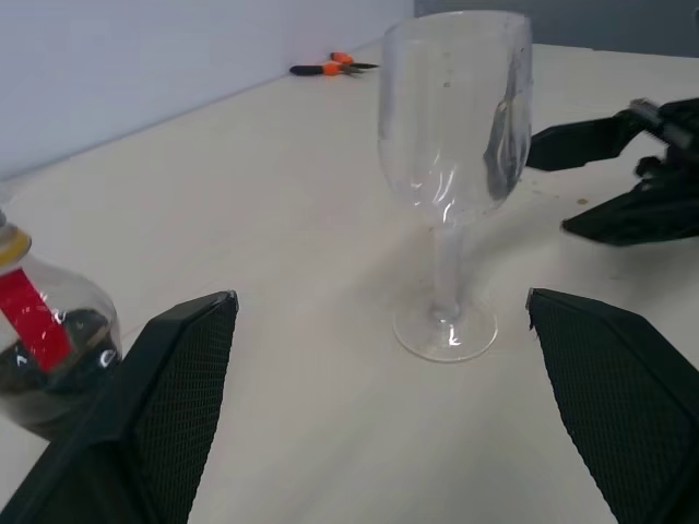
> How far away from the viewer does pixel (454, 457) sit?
206mm
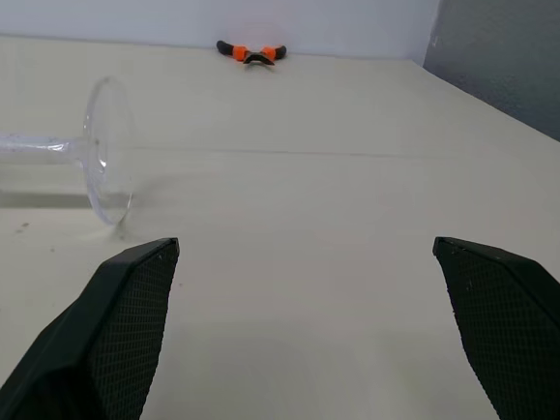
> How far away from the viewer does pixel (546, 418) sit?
64mm
